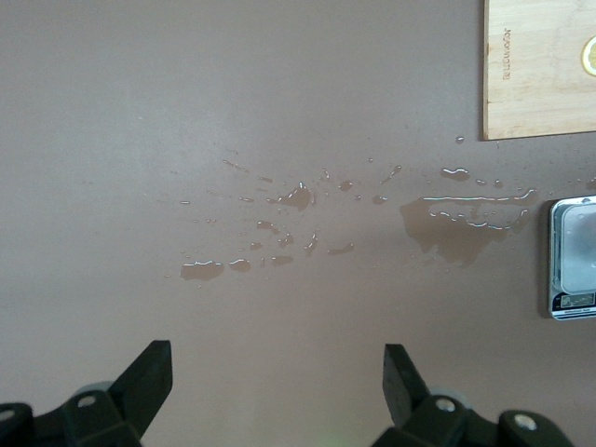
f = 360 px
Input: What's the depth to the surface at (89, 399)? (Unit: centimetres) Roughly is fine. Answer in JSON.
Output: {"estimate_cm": 11}
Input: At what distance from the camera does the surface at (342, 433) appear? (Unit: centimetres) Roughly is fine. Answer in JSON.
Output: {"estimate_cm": 66}
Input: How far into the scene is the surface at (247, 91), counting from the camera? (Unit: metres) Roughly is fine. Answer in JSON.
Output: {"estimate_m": 0.54}
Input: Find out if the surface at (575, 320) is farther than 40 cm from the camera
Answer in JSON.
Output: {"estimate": true}
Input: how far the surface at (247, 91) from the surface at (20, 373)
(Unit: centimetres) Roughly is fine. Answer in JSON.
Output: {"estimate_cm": 63}
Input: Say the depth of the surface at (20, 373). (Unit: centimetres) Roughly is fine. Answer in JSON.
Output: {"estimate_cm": 63}
